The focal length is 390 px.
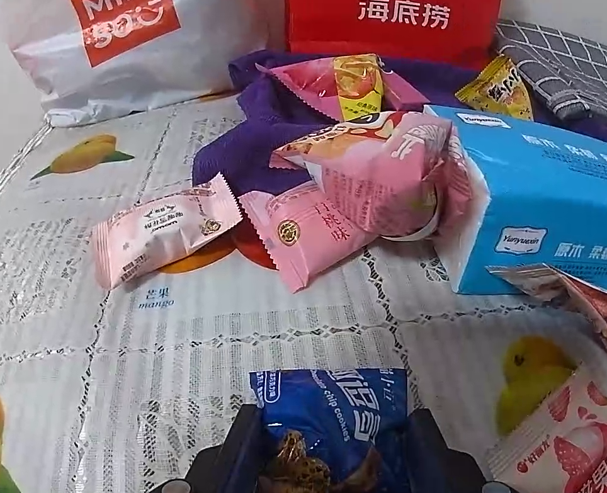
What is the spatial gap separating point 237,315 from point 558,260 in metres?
0.144

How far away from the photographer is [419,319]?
0.494 feet

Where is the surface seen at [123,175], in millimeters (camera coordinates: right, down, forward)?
(-122, -53, 242)

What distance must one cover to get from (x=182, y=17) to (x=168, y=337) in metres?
0.286

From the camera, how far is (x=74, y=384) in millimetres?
125

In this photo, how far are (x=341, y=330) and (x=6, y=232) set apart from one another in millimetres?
226

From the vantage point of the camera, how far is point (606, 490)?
0.073 meters

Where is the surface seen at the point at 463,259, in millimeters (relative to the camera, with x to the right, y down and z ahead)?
(66, 4, 151)

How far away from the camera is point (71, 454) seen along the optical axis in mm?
103

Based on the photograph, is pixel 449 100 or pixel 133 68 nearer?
pixel 133 68

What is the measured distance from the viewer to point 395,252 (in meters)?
0.182

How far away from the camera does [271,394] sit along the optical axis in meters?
0.103

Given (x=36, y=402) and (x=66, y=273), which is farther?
(x=66, y=273)

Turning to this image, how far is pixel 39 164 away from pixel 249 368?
0.277 meters

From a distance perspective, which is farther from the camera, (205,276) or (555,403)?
(205,276)

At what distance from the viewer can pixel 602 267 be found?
15.2cm

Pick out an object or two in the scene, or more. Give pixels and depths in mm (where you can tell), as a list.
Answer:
- fruit-print tablecloth [89,374]: 129 mm
- blue chocolate-chip cookie packet [335,449]: 90 mm
- blue tissue pack [561,210]: 133 mm
- white shopping bag [114,9]
- white-and-pink fruit packet [587,449]: 84 mm

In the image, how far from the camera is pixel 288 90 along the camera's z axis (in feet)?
0.857
